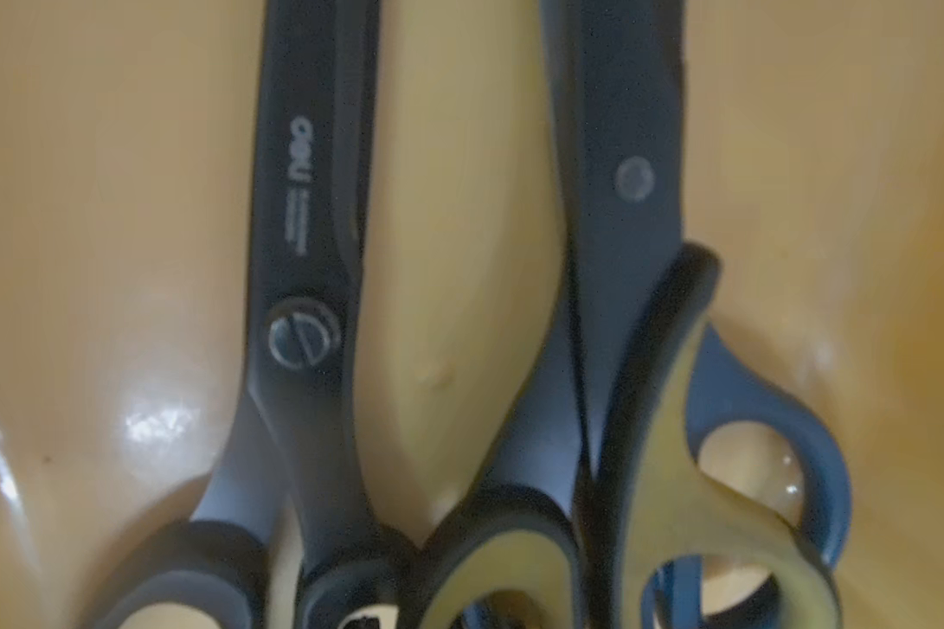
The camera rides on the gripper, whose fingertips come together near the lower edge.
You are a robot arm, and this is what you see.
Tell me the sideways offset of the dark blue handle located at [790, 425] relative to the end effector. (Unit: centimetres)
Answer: Right 5.7 centimeters
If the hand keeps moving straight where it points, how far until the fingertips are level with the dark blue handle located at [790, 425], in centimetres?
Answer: 1.5 centimeters
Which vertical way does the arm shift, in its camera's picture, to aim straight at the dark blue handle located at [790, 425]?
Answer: Up
